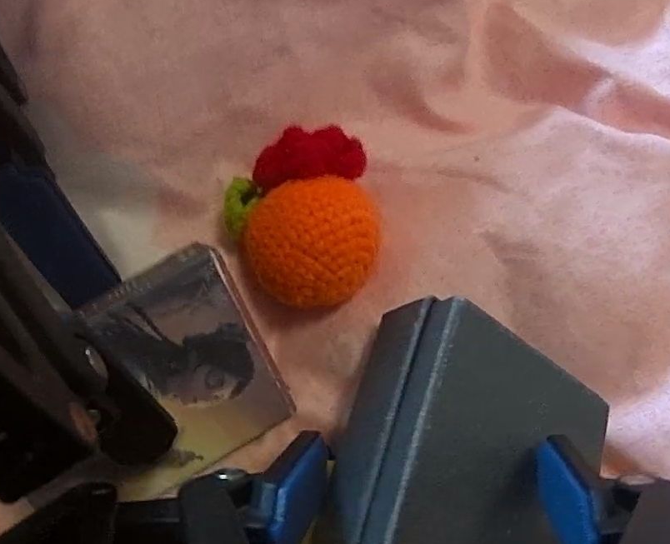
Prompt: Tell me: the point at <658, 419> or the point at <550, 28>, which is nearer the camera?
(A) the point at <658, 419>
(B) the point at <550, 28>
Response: A

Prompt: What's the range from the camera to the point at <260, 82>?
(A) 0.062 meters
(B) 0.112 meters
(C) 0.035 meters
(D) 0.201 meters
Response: D

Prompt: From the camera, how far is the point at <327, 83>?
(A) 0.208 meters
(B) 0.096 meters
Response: A

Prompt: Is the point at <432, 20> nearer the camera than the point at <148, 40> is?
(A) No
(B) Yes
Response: A

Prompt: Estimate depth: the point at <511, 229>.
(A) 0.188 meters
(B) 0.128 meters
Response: A

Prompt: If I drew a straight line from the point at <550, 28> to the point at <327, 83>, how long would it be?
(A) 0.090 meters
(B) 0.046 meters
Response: A

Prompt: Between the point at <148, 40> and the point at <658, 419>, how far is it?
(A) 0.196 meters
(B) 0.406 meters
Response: A

